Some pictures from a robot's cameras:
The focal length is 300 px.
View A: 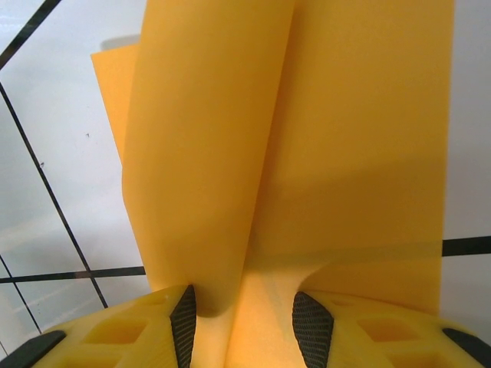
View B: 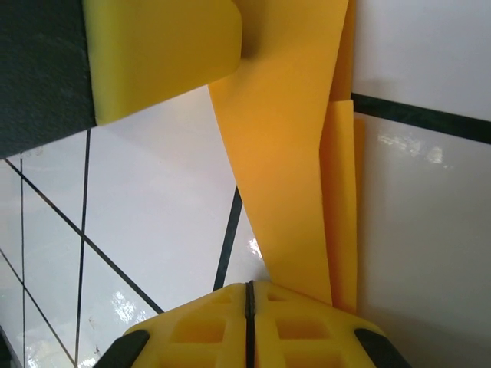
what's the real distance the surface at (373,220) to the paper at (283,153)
1.1 inches.
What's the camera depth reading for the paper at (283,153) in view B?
3.1 inches.
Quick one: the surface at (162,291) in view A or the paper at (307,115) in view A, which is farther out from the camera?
The surface at (162,291) in view A.
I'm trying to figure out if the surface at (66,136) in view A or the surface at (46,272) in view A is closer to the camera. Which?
The surface at (66,136) in view A.
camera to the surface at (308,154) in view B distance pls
2.9 inches.
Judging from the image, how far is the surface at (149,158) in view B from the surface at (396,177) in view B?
3.6 inches.
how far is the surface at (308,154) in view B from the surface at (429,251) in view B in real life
1.3 inches.
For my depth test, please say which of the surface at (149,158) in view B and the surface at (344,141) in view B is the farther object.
The surface at (149,158) in view B.
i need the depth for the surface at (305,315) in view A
3.3 inches.
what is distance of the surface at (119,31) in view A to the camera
3.2 inches.
